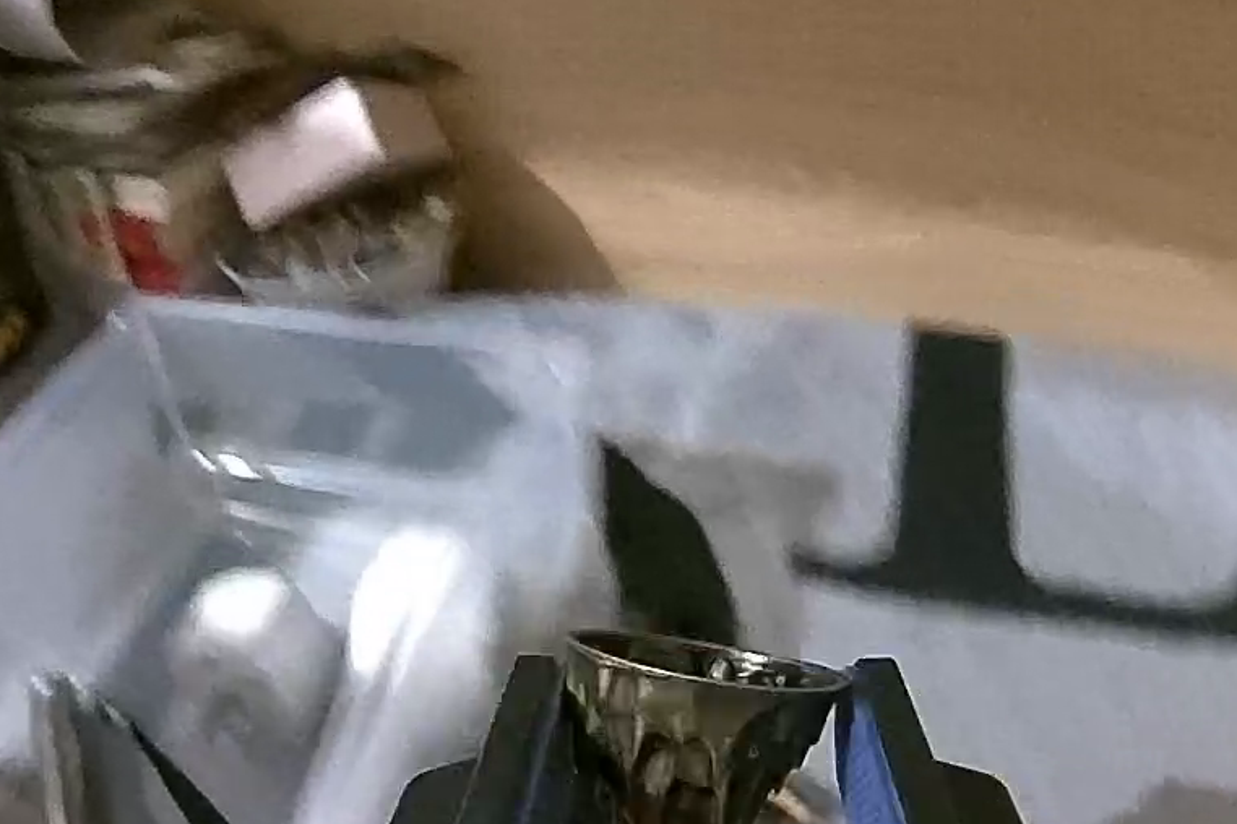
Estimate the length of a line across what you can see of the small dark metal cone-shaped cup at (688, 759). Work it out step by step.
True span ≈ 2.5 cm
Opposite edges: (571, 703), (770, 799)
Span in the image = √((770 − 571)² + (799 − 703)²) = 221 px
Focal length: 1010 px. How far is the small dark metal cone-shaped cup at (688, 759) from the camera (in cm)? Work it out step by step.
Distance from the camera = focal length × true span ÷ span in the image = 1010 × 2.5 ÷ 221 = 11.4 cm
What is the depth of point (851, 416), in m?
0.36
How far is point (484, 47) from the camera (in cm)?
40.7
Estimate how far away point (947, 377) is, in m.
0.38
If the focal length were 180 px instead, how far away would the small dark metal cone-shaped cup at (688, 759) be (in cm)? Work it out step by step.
Distance from the camera = focal length × true span ÷ span in the image = 180 × 2.5 ÷ 221 = 2.0 cm
